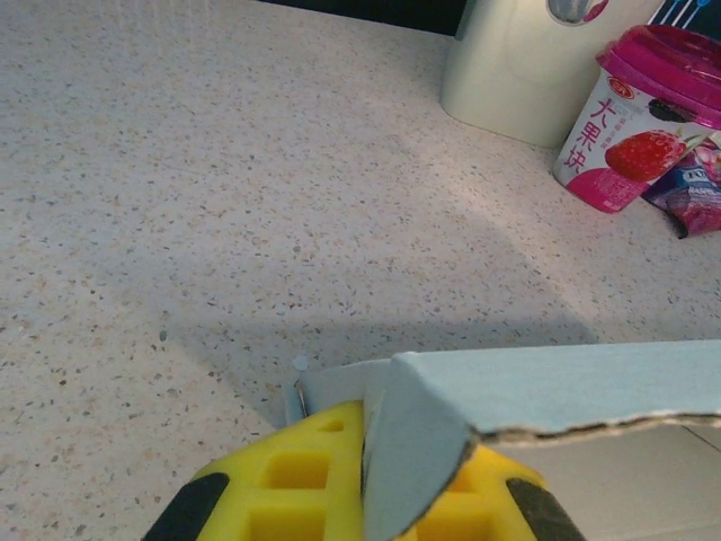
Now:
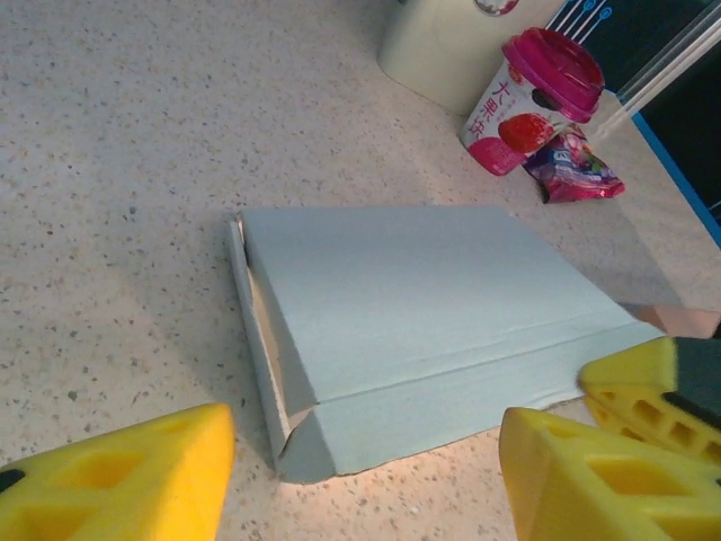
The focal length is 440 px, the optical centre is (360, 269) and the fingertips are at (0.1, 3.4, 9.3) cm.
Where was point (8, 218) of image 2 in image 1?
[16, 370]
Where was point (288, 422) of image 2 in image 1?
out of view
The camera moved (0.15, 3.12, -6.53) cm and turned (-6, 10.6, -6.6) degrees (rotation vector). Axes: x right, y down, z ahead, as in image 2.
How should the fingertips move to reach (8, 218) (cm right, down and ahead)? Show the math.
In image 1: (16, 370)
Lens distortion: small
Corrected for the turn = (16, 370) rotated by (6, -10.6, 6.6) degrees = (-141, 285)
Disparity in x = -141 − 8 = -149 px
Pixels from centre = -141 − 360 = -501 px
Depth = (focal length × move right − pixels from centre × move ahead) / disparity = (440 × 0.15 − (-501) × (-6.53)) / (-149) = (66 − 3271.53) / (-149) = -3205.53 / (-149) = 21.5 cm
Right of the camera ≈ -17.4 cm
Down from the camera ≈ -2.6 cm
Offset = (right, down, depth) − fingertips = (-17.4, -2.6, 21.5) − (0.1, 3.4, 9.3) = (-17.5, -6.0, 12.2) cm
If I closed now, would that point be between the fingertips? no
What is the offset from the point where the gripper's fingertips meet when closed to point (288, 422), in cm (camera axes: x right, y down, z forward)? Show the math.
In image 1: out of view, so can't triangulate
Depth ≈ 18.2 cm
Right of the camera = (x − centre x) × depth / focal length = (288 − 360) × 18.2 / 440 = -3.0 cm
Down from the camera = (y − centre y) × depth / focal length = (422 − 269) × 18.2 / 440 = 6.3 cm
Offset = (right, down, depth) − fingertips = (-3.0, 6.3, 18.2) − (0.1, 3.4, 9.3) = (-3.1, 2.9, 8.9) cm
If I closed now, would that point be between the fingertips? no
